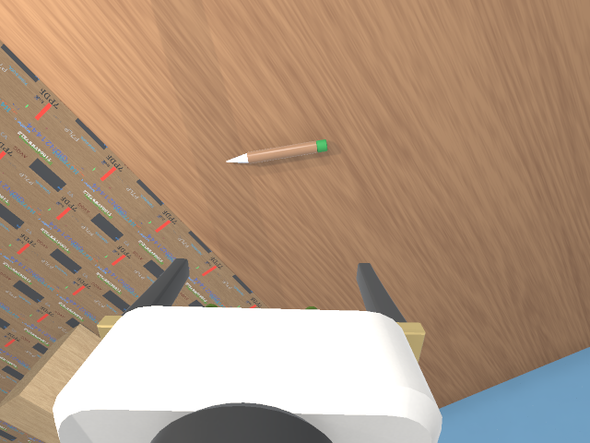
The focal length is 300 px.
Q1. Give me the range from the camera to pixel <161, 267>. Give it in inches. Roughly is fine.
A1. 61 in

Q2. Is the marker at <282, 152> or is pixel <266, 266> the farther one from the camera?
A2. pixel <266, 266>

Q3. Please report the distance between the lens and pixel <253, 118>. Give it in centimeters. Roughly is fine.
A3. 41 cm

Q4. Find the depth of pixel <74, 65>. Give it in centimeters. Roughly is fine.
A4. 38 cm

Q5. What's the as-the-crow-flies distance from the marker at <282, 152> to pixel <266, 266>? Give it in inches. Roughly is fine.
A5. 8 in

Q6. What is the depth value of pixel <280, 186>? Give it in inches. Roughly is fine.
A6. 18 in

